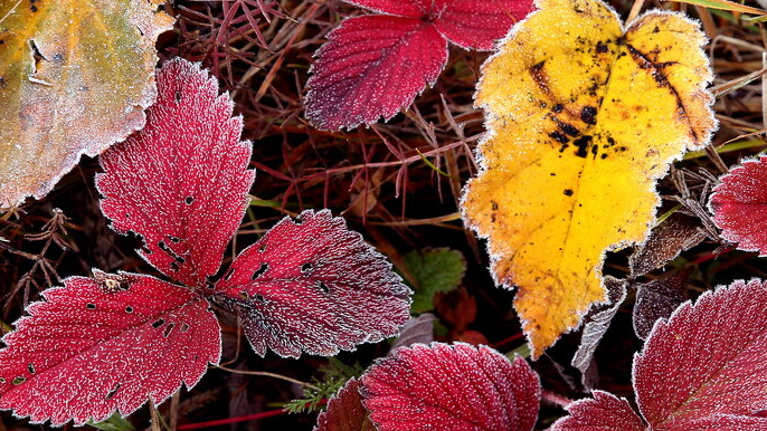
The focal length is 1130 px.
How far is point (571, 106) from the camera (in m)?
0.199
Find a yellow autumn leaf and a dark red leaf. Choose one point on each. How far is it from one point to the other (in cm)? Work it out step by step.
Yellow autumn leaf: at (579, 149), depth ≈ 19.8 cm
Dark red leaf: at (180, 175), depth ≈ 20.0 cm
Difference in the image plane ≈ 7.0 cm
Depth difference = 20.0 - 19.8 = 0.2 cm
Straight-line distance = √(difference in the image plane² + depth difference²) = √(7.0² + 0.2²) = 7.0 cm
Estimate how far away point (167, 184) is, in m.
0.200
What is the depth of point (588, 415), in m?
0.195
